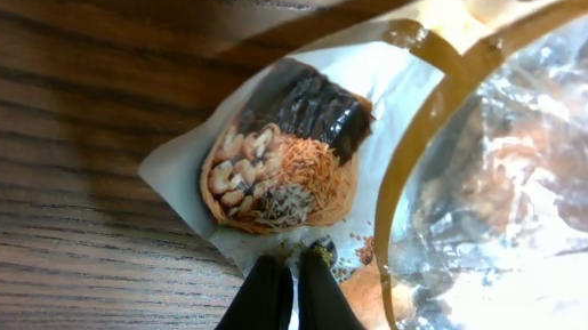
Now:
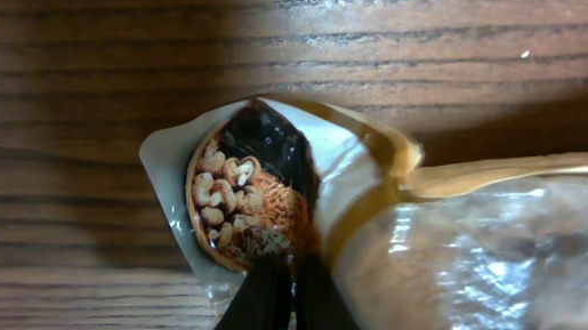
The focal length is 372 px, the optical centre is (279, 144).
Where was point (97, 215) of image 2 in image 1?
[45, 99]
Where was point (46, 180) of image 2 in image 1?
out of view
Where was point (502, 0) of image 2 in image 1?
out of view
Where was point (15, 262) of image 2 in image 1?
out of view
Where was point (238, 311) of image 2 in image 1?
on the gripper
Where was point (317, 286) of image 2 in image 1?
on the gripper
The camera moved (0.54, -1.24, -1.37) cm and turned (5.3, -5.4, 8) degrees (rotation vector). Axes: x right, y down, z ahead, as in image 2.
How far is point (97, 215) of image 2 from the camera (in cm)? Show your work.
In image 1: (45, 99)
Lens distortion: small
Without the rotation = (45, 99) rotated by (-5.3, 5.4, -8) degrees = (90, 164)
Parallax in y = 164 - 215 = -51 px
Pixels from centre = 164 - 144 = 20 px
Depth = (focal length * move down - pixels from centre * move ahead) / parallax = (372 * (-1.24) - 20 * (-1.37)) / (-51) = (-461.28 - (-27.4)) / (-51) = -433.88 / (-51) = 8.5 cm
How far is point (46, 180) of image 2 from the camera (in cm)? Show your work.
In image 1: out of view, so can't triangulate
Depth by eye ~ 8.0 cm
